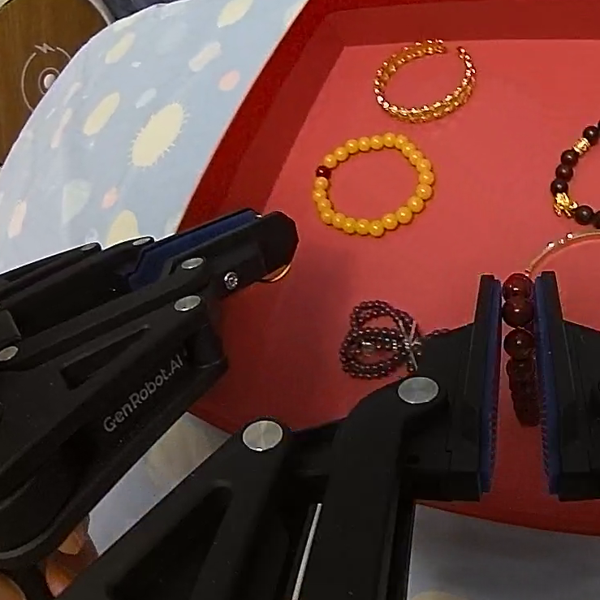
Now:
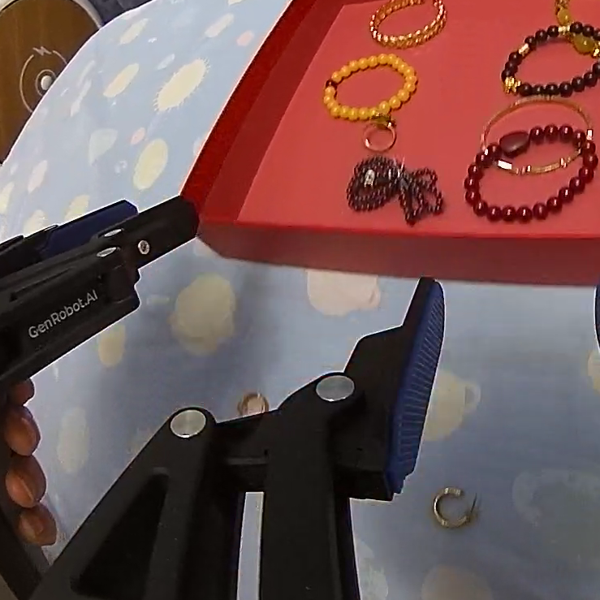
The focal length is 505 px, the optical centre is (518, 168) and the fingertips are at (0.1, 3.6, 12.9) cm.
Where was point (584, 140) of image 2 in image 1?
out of view
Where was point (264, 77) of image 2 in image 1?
[245, 144]
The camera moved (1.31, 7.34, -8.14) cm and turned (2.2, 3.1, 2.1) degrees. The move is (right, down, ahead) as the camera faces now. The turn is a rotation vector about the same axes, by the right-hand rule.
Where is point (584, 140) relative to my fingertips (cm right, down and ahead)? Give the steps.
Same point in image 1: out of view, so can't triangulate
Depth by eye: about 26.0 cm
Right of the camera = (x - centre x) * depth / focal length = (584 - 518) * 26.0 / 505 = 3.4 cm
Down from the camera = (y - centre y) * depth / focal length = (140 - 168) * 26.0 / 505 = -1.4 cm
Offset = (right, down, depth) - fingertips = (3.4, -1.4, 26.0) - (0.1, 3.6, 12.9) = (3.3, -5.0, 13.1) cm
Is that point where the fingertips would close? no
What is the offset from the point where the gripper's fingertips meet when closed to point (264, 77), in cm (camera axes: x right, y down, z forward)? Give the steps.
Same point in image 1: (245, 144)
Lens distortion: too large to triangulate
Depth by eye: about 30.0 cm
Right of the camera: about -16.8 cm
Down from the camera: about -6.1 cm
Offset = (right, down, depth) - fingertips = (-16.8, -6.1, 30.0) - (0.1, 3.6, 12.9) = (-16.9, -9.7, 17.1) cm
Is that point where the fingertips would close? no
